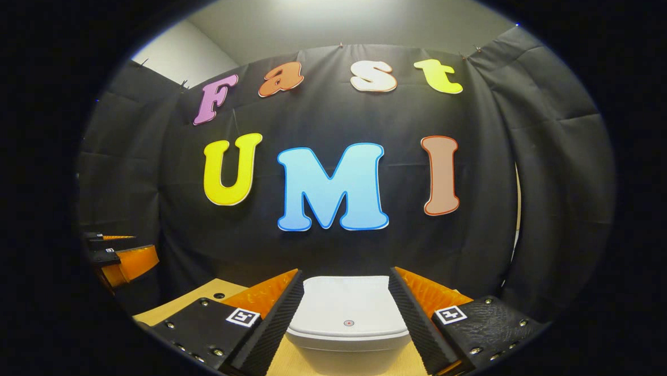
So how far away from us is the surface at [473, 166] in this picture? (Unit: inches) It's 19.9 inches away.
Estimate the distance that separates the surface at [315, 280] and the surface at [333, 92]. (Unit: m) The distance is about 0.681 meters.
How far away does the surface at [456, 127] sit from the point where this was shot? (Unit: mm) Roughly 515 millimeters.
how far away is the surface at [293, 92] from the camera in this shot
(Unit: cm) The camera is 62.1 centimeters from the surface at [293, 92].
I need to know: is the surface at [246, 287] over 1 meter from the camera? no
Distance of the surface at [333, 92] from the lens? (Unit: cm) Close to 59.6 centimeters.
